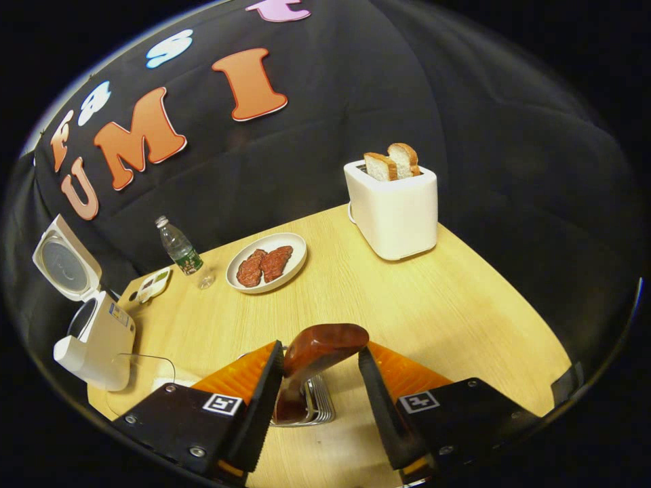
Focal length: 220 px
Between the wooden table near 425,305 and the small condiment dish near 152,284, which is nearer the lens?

The wooden table

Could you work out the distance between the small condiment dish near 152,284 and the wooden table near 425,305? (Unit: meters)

About 0.803 meters

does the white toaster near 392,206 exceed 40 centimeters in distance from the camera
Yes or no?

No

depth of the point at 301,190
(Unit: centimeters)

About 64.8 centimeters

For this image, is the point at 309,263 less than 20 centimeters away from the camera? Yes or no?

No

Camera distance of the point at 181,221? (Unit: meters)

About 0.633 meters

